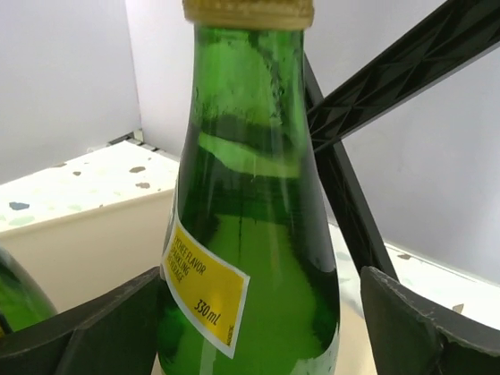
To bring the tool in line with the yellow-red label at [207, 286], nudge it left.
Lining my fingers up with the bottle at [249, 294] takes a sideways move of 2 mm to the left.
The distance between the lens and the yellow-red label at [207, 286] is 104 mm.
